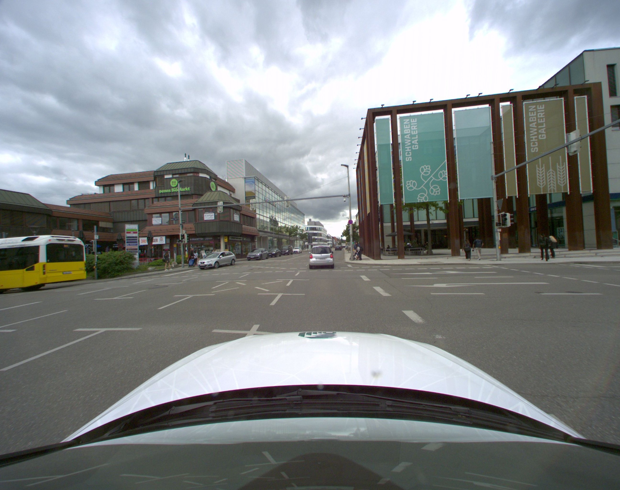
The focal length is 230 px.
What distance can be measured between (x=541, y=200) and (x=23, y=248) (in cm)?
4084

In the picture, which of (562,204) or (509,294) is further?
(562,204)

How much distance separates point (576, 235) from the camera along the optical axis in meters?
17.9

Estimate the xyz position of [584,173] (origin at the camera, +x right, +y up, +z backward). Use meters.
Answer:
(20.91, 5.34, -17.94)

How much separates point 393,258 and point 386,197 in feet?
17.0

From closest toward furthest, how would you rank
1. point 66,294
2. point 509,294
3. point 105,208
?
point 509,294
point 66,294
point 105,208

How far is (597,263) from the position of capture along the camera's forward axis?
528 inches

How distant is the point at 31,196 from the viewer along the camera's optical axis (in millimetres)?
28908

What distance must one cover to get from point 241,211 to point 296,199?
17.4 metres

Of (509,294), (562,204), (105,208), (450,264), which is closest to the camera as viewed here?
(509,294)

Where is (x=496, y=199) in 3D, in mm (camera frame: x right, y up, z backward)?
(15004, 3555, -19070)

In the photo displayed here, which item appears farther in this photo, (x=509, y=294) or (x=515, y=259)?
(x=515, y=259)

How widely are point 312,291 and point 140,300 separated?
5513 mm

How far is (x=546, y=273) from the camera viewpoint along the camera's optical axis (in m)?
10.1

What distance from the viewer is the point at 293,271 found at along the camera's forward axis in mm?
14042

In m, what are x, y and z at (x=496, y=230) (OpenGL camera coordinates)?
(12.41, 0.89, -15.82)

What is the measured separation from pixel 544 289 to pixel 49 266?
23583 millimetres

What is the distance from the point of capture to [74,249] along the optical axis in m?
15.3

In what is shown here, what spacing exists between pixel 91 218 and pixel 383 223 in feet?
144

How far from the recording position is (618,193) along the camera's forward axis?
1932 cm

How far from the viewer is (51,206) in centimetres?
3104

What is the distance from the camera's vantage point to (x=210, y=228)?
29.1m

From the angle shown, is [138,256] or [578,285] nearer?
[578,285]
